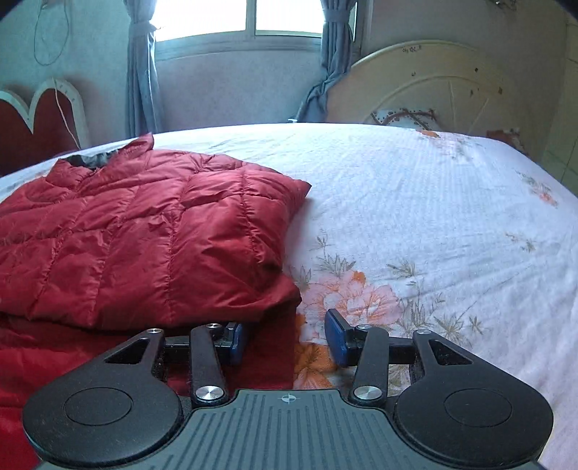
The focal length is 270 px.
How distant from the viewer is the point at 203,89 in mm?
1068

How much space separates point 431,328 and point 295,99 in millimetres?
1291

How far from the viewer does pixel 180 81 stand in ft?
3.325

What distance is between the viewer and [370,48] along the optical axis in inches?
40.04

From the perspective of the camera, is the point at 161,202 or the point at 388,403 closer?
the point at 388,403

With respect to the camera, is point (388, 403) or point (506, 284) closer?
point (388, 403)

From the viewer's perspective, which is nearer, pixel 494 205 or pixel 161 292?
pixel 161 292

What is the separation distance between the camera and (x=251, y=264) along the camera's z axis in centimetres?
15.1

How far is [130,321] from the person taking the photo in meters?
0.127

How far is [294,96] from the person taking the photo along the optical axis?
3.811ft

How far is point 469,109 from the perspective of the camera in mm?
1165

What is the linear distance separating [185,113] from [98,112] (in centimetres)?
47.3

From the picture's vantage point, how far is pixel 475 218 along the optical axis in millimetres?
252

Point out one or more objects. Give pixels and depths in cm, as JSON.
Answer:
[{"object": "white floral bedspread", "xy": [433, 224], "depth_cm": 23.9}, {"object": "cream rounded headboard", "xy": [433, 83], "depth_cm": 107.5}, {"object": "jacket", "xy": [144, 238], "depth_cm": 16.8}]

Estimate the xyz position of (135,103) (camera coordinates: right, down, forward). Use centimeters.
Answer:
(-66.5, -63.5, 89.7)

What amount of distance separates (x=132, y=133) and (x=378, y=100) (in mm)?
1186

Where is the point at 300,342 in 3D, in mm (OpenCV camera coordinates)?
(7, 53, 151)

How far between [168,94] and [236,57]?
14.40 inches
